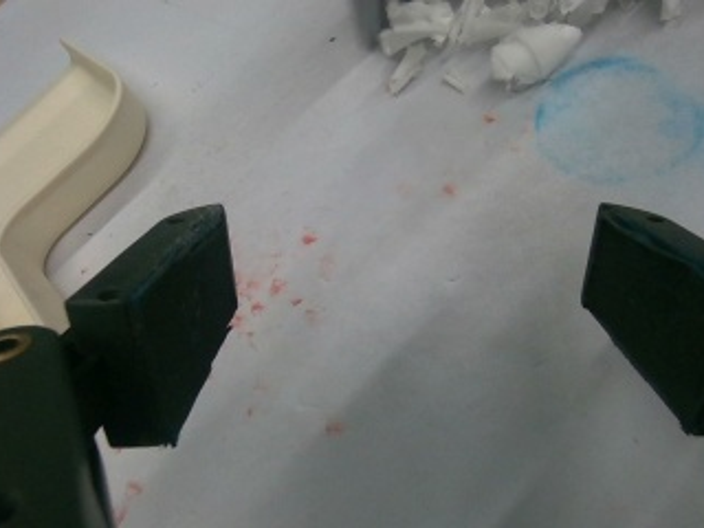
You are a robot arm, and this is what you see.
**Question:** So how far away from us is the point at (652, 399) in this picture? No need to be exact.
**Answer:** 100mm, roughly.

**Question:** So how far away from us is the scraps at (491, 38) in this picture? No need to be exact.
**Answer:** 169mm, roughly.

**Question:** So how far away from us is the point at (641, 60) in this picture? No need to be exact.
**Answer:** 143mm, roughly.

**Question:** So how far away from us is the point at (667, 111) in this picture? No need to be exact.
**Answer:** 132mm, roughly.

